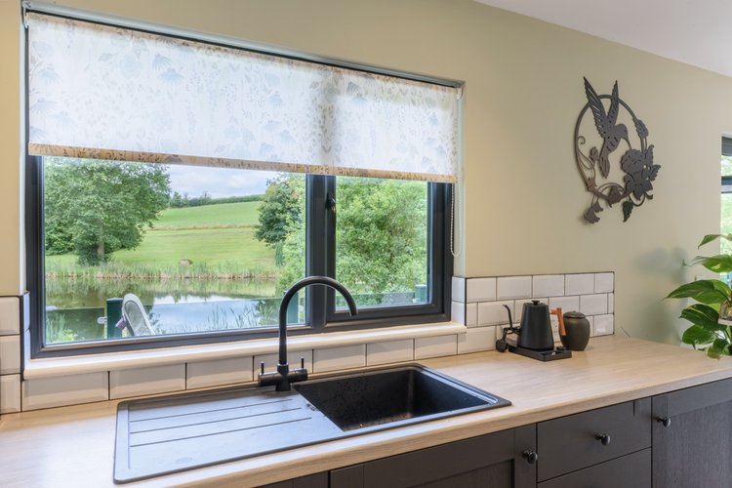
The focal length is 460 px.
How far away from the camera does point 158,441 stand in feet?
3.62

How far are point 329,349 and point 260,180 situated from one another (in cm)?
69

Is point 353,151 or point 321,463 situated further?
point 353,151

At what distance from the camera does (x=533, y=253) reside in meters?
2.16

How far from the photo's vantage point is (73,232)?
1.46 metres

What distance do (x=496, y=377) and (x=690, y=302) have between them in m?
1.96

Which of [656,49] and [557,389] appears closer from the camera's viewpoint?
[557,389]

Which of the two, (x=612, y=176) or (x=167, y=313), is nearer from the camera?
(x=167, y=313)

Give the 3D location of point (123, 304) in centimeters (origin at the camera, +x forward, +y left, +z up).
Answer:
(153, 81, -20)

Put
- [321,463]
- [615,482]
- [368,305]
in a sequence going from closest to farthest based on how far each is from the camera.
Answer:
[321,463] < [615,482] < [368,305]

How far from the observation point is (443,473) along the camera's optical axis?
1177 mm

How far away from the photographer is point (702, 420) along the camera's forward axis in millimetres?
1696

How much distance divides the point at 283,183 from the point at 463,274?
854 mm

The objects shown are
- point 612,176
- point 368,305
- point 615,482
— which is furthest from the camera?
point 612,176

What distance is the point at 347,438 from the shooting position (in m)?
1.11

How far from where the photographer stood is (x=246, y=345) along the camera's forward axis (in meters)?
1.59

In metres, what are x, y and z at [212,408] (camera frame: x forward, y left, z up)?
(1.32, 0.44, -0.47)

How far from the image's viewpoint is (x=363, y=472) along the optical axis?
3.53 ft

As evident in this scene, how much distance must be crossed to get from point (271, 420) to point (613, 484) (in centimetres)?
111

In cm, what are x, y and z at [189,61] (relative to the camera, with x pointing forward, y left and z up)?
(151, 58, 60)

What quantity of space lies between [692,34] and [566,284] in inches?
56.1

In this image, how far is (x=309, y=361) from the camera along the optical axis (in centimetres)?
166

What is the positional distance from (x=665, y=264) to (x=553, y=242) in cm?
92
